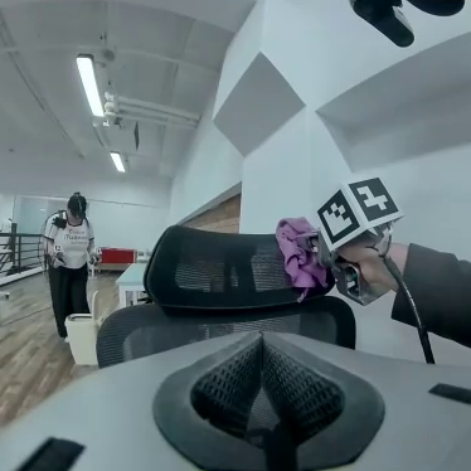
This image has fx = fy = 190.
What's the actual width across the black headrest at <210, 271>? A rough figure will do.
15 cm.
